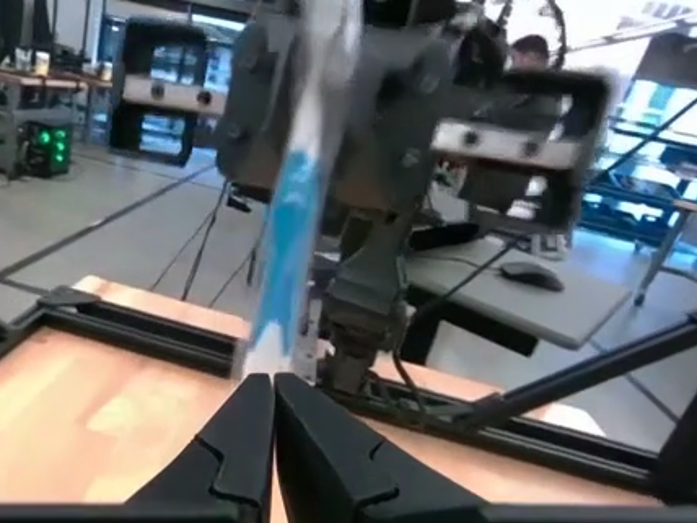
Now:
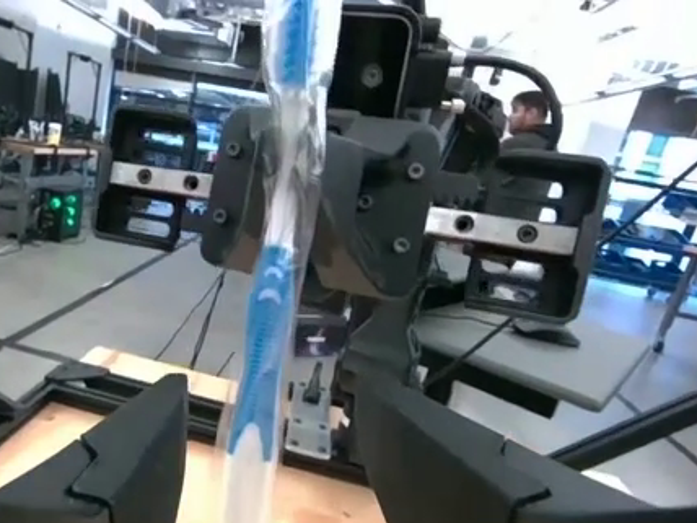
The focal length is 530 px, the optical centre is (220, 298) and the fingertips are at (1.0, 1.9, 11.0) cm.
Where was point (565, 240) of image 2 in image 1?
[564, 155]
